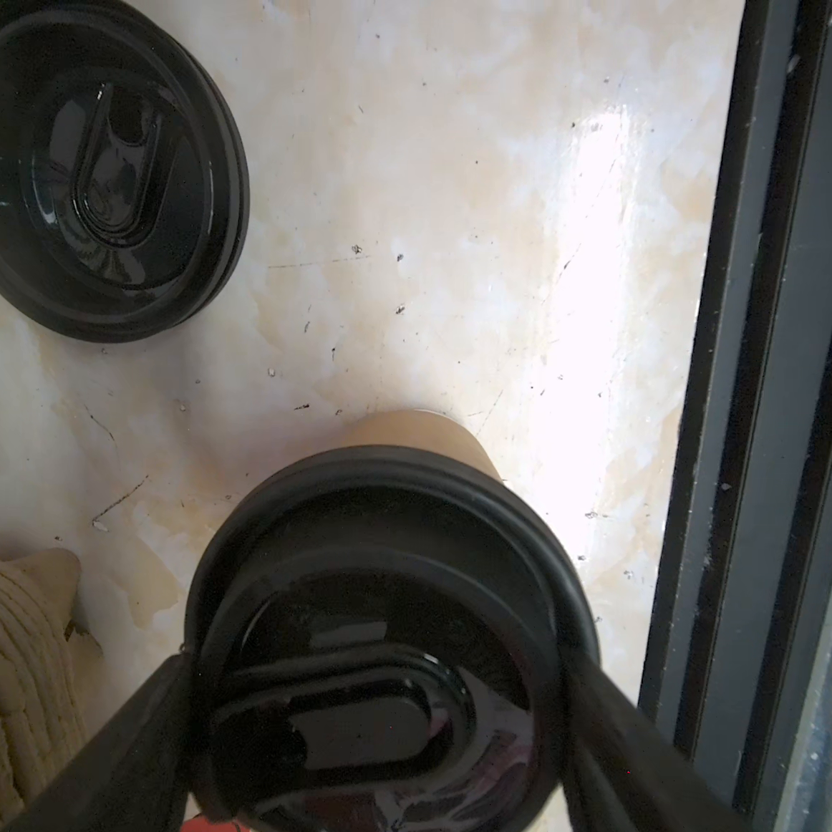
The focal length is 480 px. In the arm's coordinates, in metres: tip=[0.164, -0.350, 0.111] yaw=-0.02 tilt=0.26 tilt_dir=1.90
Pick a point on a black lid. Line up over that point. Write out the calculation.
Black lid: at (87, 147)
Spot straight below the gripper: (368, 684)
Offset right in the picture ≈ -0.098 m
Offset up in the picture ≈ 0.114 m
Picture right, in the arm's axes = (cos(yaw), sin(yaw)) = (cos(-0.02), sin(-0.02)) = (1.000, -0.020)
Picture up, in the arm's axes = (-sin(yaw), cos(yaw)) = (0.020, 1.000)
Move = offset right × picture right + offset up × picture up = -0.098 × (1.000, -0.020) + 0.114 × (0.020, 1.000) = (-0.096, 0.116) m
Target = tip + move = (0.164, -0.350) + (-0.096, 0.116) = (0.068, -0.234) m
Distance to move = √((-0.096)² + 0.116²) = 0.151 m
Lined up before moving (within 0.02 m)? 0.151 ≥ 0.02, so no
